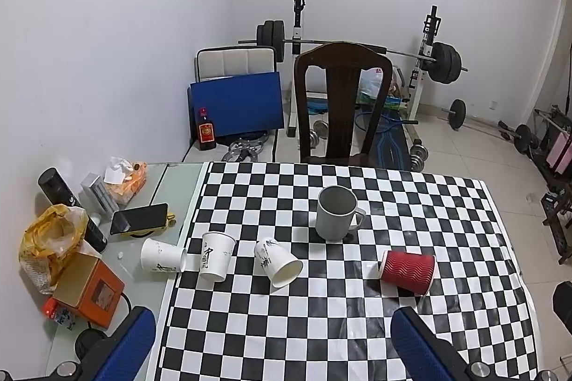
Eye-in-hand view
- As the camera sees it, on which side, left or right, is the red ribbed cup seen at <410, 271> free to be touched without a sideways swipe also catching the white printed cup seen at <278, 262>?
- right
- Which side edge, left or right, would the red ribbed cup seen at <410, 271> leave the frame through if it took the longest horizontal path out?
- left
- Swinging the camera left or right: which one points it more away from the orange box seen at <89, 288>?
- right
